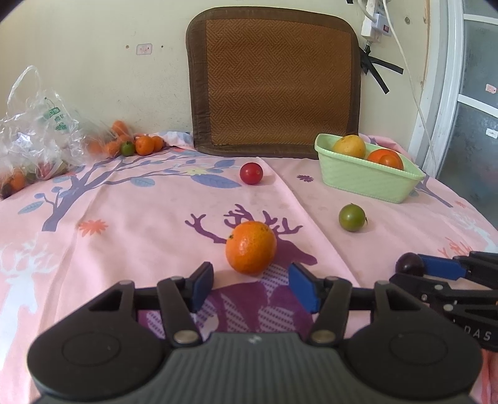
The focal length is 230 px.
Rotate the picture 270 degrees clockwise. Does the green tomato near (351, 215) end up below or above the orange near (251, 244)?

Above

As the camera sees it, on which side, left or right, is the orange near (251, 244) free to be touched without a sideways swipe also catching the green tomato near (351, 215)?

Left

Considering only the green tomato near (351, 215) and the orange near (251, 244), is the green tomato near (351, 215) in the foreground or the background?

The background

